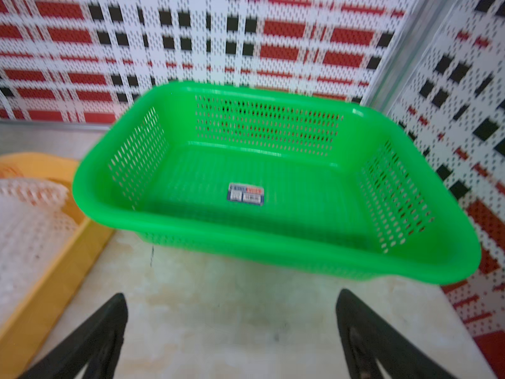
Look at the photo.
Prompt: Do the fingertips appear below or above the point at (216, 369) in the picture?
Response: above

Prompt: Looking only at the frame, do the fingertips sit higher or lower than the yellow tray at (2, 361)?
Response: higher

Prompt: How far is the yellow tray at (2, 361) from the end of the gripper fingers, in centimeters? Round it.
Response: 18 centimeters

